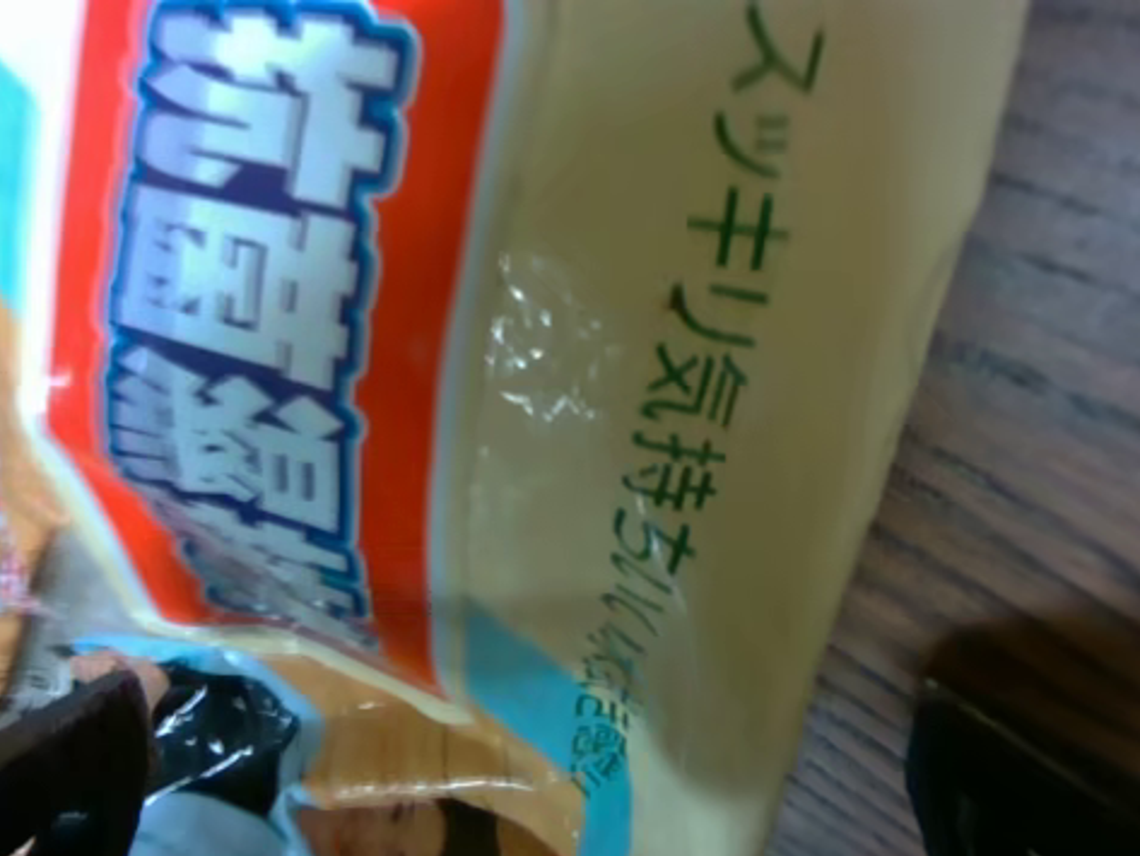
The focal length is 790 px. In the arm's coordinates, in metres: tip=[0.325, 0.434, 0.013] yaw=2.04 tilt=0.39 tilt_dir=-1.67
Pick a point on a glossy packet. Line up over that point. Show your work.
Glossy packet: pixel (432, 292)
Where the gripper would land: (524, 718)
Error right in the image ~ -0.001 m
Error up in the image ~ 0.052 m
Image right, in the arm's axes = (cos(yaw), sin(yaw)) = (cos(2.04), sin(2.04)) = (-0.452, 0.892)
Image up, in the arm's axes = (-sin(yaw), cos(yaw)) = (-0.892, -0.452)
Move = error right * image right + error up * image up = -0.001 * (-0.452, 0.892) + 0.052 * (-0.892, -0.452) = (-0.046, -0.024) m
New position = tip + move = (0.325, 0.434) + (-0.046, -0.024) = (0.279, 0.410) m
Length of the move = sqrt((-0.046)**2 + (-0.024)**2) = 0.052 m
Lined up to begin with (within 0.02 m)? 0.052 >= 0.02, so no
